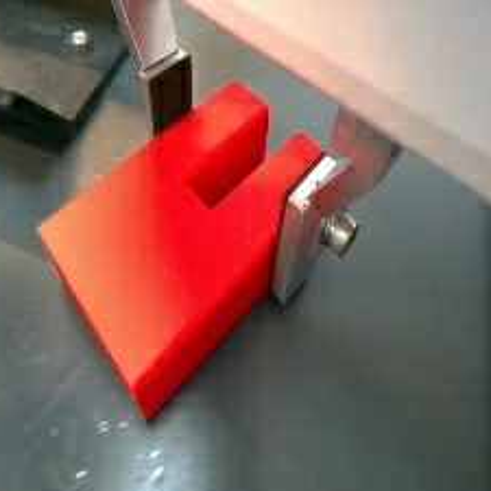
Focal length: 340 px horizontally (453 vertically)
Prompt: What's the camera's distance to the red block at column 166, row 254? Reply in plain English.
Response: From where the picture was taken, the red block at column 166, row 254 is about 12.5 cm away.

